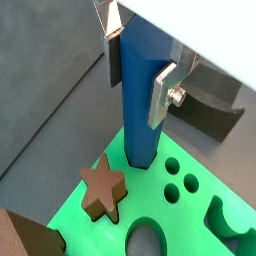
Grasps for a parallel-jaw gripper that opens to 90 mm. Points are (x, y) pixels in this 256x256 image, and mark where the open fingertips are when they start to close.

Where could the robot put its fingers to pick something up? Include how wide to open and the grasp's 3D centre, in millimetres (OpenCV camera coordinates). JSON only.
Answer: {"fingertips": [[77, 215], [129, 174]], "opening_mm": 76, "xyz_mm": [-26, 63, 202]}

